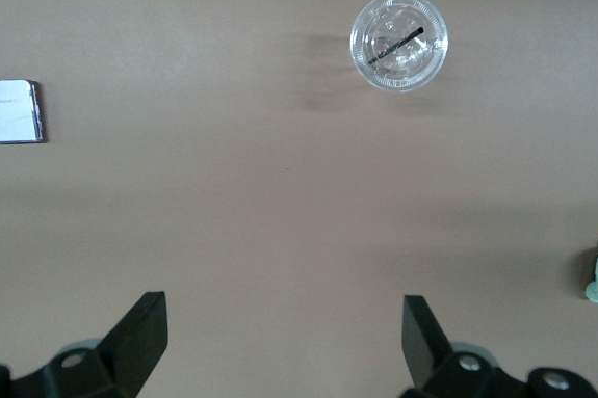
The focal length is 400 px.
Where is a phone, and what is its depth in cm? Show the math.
Pixel: (9, 111)
Opposite edges: (9, 80), (13, 143)
Span in pixels = √((13 - 9)² + (143 - 80)²) = 63 px
Actual span ≈ 8.6 cm
Depth = focal length × actual span / span in pixels = 400 × 8.6 / 63 = 54.6 cm
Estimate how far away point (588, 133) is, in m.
0.550
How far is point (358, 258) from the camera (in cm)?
58.3
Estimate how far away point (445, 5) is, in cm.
53.4
